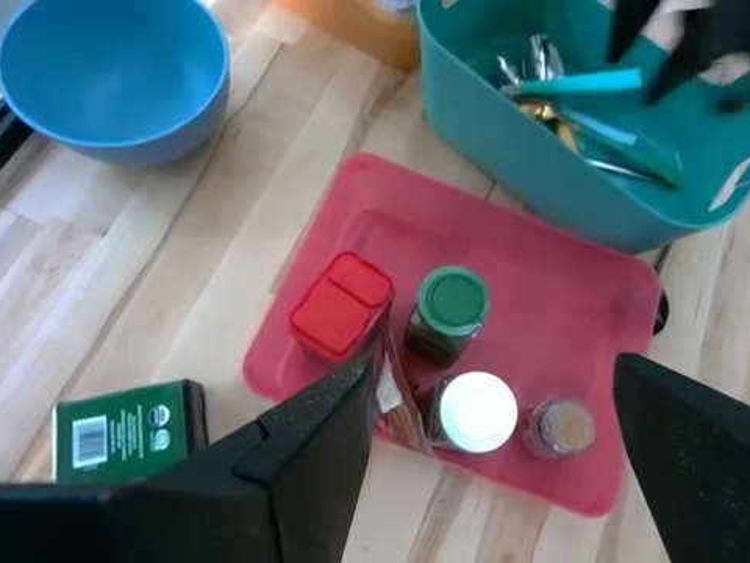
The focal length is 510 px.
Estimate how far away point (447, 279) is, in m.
0.30
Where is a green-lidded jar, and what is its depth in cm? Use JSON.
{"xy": [453, 307], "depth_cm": 30.0}
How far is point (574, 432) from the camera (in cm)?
33.9
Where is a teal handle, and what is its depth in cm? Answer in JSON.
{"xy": [603, 86], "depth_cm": 45.7}
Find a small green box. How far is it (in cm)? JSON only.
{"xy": [116, 433], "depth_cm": 32.0}
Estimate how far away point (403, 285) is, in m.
0.41
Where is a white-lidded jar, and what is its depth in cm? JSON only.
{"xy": [478, 410], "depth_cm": 28.4}
